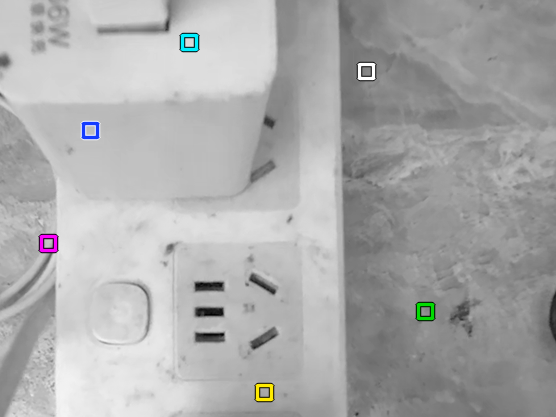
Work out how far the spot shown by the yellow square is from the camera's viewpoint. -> Approx. 0.137 metres.
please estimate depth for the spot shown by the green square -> Approx. 0.177 metres.
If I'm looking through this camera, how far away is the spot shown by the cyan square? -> Approx. 0.100 metres.
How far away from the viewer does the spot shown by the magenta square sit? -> Approx. 0.172 metres.
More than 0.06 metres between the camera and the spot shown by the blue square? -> Yes.
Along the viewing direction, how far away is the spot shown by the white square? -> Approx. 0.195 metres.
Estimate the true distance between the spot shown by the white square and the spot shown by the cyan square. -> Approx. 0.105 metres.
